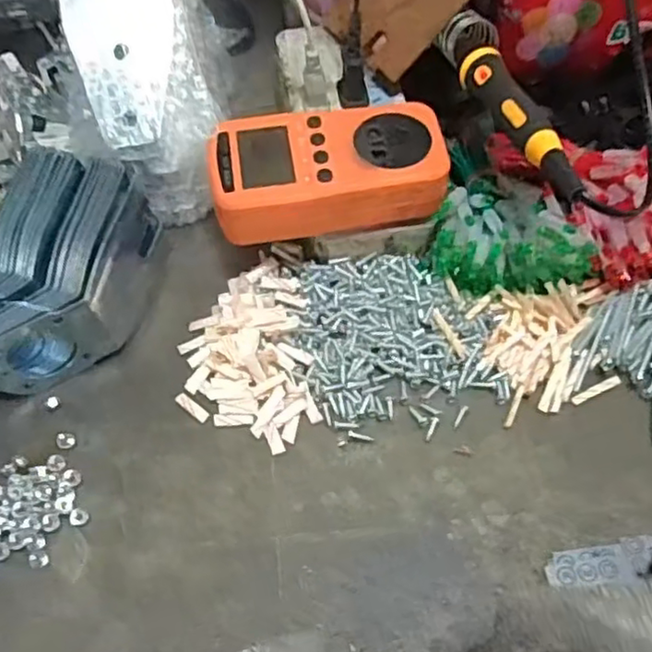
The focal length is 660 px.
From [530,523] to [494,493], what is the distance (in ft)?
0.074

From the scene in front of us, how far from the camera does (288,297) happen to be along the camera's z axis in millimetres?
382

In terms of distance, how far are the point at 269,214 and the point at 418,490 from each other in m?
0.165

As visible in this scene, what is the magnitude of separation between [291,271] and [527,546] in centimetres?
20.4

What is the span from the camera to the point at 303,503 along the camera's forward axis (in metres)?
0.328

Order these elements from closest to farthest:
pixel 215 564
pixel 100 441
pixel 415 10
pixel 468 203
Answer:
1. pixel 215 564
2. pixel 100 441
3. pixel 468 203
4. pixel 415 10

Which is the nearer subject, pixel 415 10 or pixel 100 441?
pixel 100 441

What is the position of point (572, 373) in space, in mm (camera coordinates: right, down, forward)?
(136, 27, 362)

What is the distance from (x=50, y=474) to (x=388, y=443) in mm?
177

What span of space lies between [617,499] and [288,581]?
173 millimetres

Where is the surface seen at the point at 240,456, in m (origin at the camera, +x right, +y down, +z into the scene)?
(-0.045, 0.070, 0.341)

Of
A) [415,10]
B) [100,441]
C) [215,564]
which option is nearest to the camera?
[215,564]

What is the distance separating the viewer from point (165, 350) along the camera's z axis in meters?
0.374

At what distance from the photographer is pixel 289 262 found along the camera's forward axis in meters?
0.404

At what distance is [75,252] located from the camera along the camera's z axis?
0.345 m

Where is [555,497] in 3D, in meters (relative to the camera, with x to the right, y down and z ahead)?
(0.118, 0.088, 0.328)

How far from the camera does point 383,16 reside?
44.4 centimetres

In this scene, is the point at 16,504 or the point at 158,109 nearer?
the point at 16,504

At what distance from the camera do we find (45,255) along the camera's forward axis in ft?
1.136

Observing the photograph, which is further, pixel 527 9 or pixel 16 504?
pixel 527 9

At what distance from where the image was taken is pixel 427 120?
0.380 m

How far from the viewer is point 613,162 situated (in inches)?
16.02

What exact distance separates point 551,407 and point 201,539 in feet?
0.654
